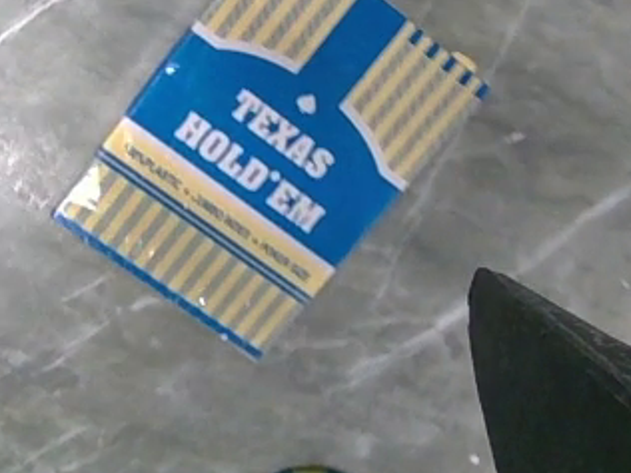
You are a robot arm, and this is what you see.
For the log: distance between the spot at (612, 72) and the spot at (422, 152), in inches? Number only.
2.4

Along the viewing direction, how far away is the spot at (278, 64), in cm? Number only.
19.8

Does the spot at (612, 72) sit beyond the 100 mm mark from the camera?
yes

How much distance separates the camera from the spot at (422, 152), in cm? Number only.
20.9

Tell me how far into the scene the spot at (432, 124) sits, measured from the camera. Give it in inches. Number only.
8.2

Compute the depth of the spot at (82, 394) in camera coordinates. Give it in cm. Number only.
24.6

